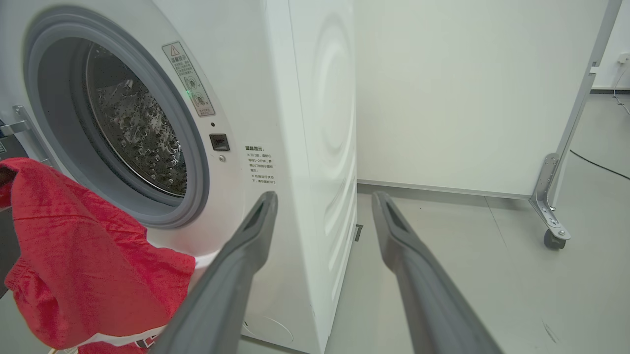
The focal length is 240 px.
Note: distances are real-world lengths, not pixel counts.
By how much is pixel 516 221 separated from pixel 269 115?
971mm

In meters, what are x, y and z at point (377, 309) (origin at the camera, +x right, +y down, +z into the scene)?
(0.153, 0.287, 0.596)

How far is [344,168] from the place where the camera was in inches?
23.05

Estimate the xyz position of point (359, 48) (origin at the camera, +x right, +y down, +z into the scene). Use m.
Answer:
(0.130, -0.431, 0.712)

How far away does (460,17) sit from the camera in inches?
23.75

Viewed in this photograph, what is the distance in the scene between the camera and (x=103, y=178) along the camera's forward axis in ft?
1.474

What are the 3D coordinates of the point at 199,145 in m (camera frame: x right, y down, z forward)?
(-0.149, -0.063, 0.312)

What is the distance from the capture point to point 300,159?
0.296 meters

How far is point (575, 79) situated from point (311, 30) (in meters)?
0.754

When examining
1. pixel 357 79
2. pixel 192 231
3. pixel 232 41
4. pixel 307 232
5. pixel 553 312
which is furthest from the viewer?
pixel 357 79

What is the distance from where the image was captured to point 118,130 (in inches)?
19.80

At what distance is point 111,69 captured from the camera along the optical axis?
461mm

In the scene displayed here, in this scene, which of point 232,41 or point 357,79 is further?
point 357,79

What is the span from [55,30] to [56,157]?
9.71 inches

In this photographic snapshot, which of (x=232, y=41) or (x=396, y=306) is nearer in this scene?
(x=232, y=41)

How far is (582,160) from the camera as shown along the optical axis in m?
1.172

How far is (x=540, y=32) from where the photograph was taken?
1.865 feet

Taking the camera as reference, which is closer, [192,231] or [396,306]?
[192,231]

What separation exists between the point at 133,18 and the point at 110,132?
0.341m

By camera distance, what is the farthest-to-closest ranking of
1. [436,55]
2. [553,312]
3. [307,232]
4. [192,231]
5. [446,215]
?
[446,215] > [436,55] > [553,312] > [192,231] > [307,232]

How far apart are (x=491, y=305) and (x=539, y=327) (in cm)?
9.8

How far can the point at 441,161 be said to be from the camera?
2.705ft

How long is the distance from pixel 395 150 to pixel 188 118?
70.7 centimetres
